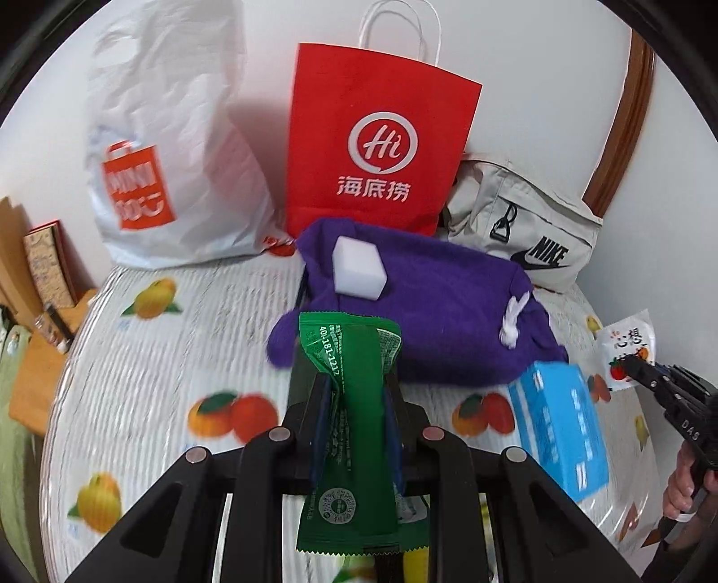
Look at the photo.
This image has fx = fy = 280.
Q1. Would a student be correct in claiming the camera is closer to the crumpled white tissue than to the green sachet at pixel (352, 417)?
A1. No.

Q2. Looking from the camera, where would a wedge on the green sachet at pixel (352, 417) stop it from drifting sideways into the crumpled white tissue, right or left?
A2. Right.

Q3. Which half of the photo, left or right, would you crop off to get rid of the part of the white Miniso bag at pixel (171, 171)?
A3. Left.

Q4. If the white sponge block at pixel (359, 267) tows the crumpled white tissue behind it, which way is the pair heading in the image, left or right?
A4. Left.

